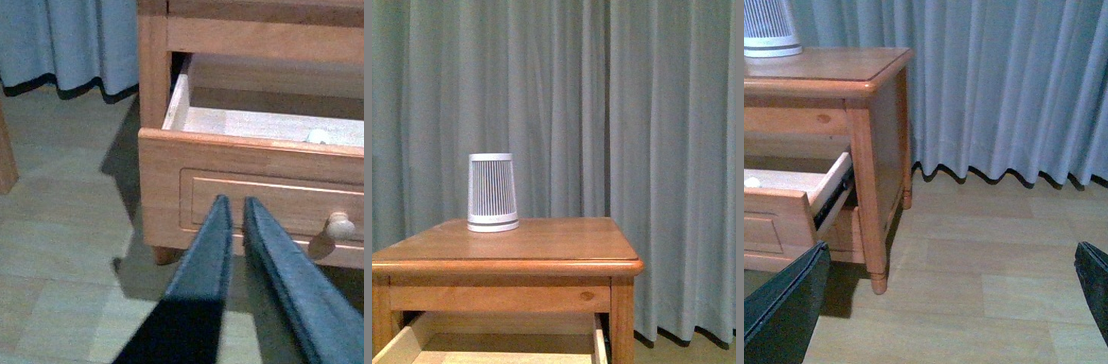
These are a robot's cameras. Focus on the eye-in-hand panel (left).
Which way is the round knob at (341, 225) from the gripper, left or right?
right

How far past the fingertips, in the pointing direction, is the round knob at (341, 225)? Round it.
8 inches

